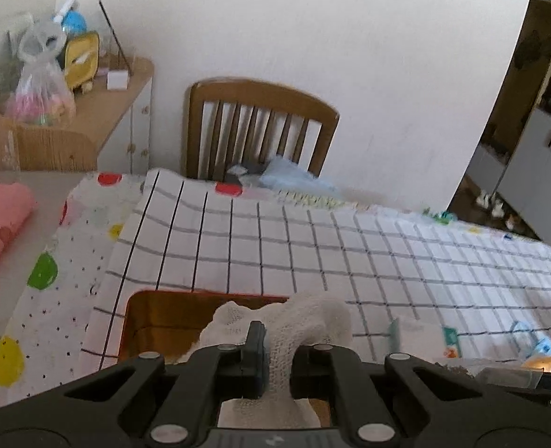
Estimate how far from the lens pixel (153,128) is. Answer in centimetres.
Close to 109.5 cm.
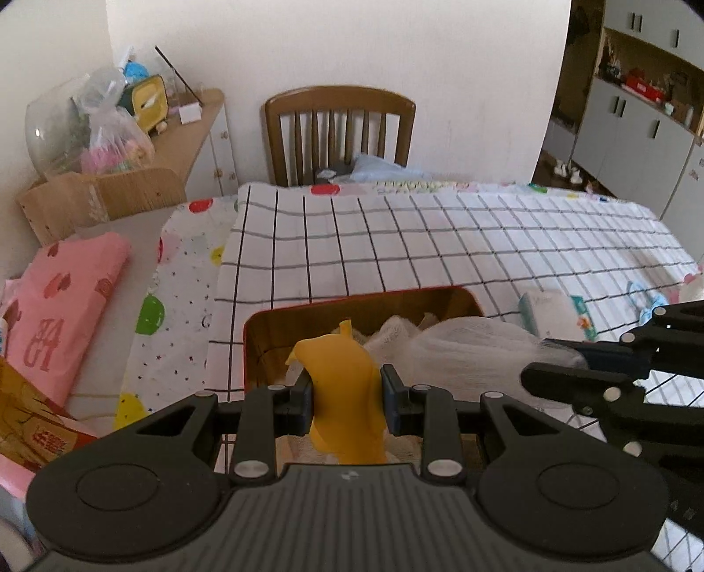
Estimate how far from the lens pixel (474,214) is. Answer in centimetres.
Close to 43.7 cm.
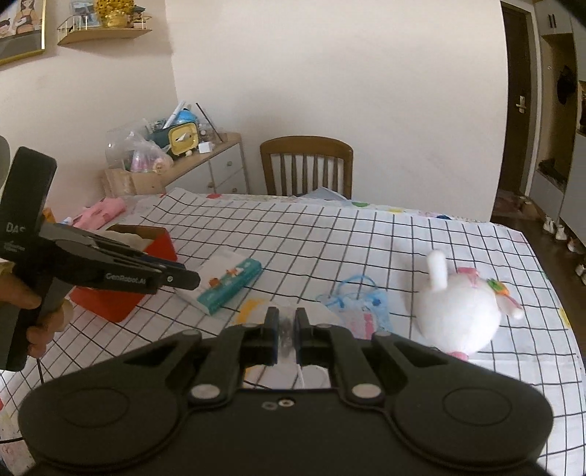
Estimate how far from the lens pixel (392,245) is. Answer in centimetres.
Close to 44.9 cm.
